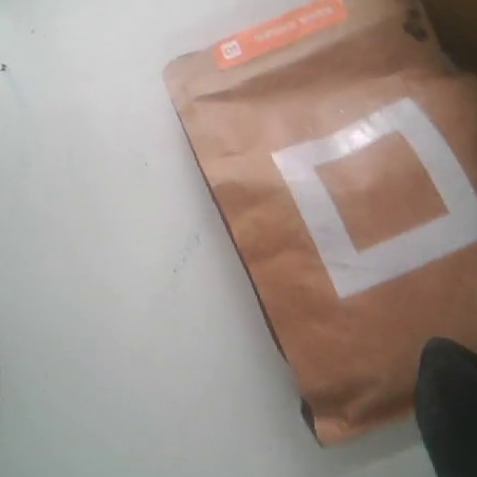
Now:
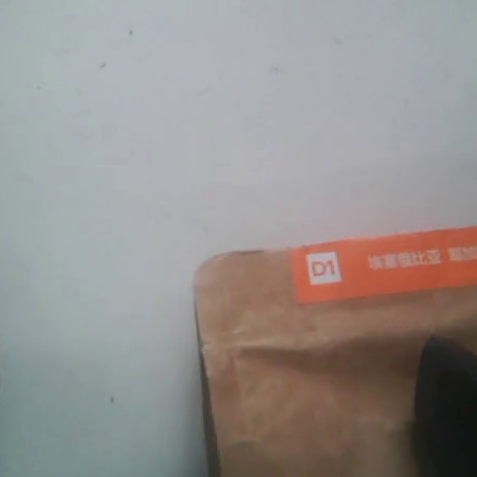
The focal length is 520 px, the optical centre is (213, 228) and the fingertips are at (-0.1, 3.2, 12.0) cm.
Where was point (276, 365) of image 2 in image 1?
[214, 101]
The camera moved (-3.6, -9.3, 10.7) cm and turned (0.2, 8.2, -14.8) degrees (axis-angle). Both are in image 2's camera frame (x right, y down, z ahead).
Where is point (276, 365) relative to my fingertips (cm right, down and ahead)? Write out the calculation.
Match in image 1: (214, 101)
Lens distortion: small
Corrected for the turn = (214, 101) rotated by (-0.2, -8.2, 14.8) degrees = (172, 97)
Disparity in y = 97 - 365 = -268 px
Pixels from centre = 97 - 228 = -131 px
Depth = (focal length · move down - pixels from centre · move ahead) / disparity = (520 · (-9.3) - (-131) · 10.7) / (-268) = (-4836 - (-1401.7)) / (-268) = -3434.3 / (-268) = 12.8 cm
Right of the camera = (x - centre x) · depth / focal length = (276 - 213) · 12.8 / 520 = 1.6 cm
Down from the camera = (y - centre y) · depth / focal length = (365 - 228) · 12.8 / 520 = 3.4 cm
Offset = (right, down, depth) - fingertips = (1.6, 3.4, 12.8) - (-0.1, 3.2, 12.0) = (1.7, 0.2, 0.8) cm
Between the fingers? maybe
